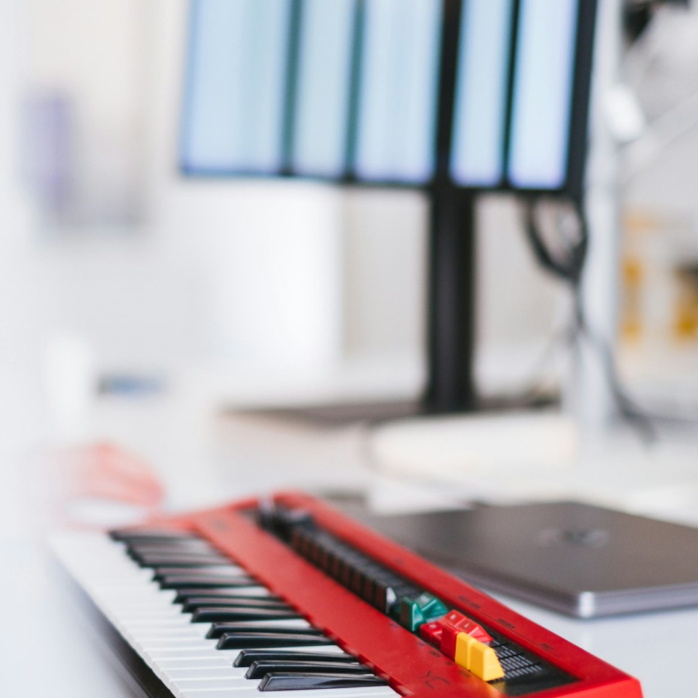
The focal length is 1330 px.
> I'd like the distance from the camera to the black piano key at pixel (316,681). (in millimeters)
579 millimeters.
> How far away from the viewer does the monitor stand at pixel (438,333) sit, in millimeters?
1186 millimeters.
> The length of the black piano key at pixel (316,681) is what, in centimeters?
5.5 centimeters.
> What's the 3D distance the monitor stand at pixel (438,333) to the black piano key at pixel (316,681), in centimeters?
64.6 centimeters.
